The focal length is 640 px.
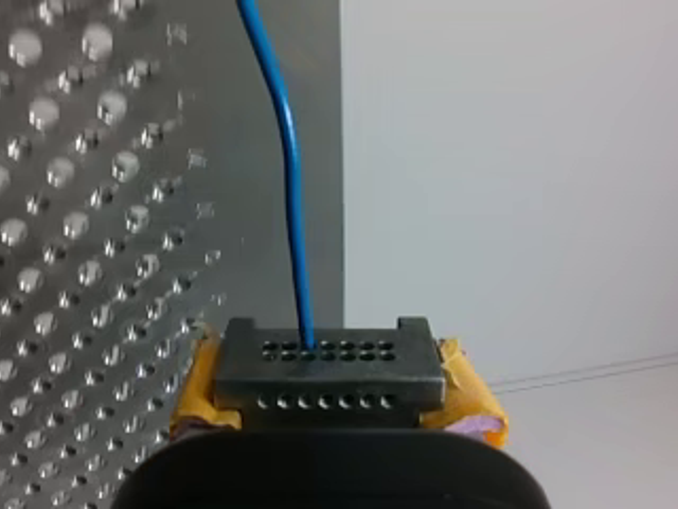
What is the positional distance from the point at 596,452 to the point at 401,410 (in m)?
1.173

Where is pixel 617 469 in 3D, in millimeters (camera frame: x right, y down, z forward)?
(481, 372, 1116)

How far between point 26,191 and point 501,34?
1.665ft

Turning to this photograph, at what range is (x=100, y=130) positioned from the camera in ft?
0.648

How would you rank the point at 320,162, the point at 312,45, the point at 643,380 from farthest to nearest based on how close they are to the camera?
the point at 643,380, the point at 320,162, the point at 312,45

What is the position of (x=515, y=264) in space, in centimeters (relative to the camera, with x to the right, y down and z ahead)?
(21.6, 1.2, 78.9)

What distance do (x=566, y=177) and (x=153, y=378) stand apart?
23.77 inches

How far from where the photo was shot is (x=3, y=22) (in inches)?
6.93

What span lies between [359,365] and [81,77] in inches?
5.16

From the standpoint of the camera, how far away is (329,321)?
0.259 metres

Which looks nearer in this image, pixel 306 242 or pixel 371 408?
pixel 371 408

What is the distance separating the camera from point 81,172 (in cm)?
20.4

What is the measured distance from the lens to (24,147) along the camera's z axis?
19.5 centimetres

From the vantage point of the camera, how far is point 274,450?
0.256 ft

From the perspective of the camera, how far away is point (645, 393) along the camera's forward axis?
4.172 ft

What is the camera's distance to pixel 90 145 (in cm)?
19.9

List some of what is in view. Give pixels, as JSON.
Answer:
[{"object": "cable", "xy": [289, 160]}]
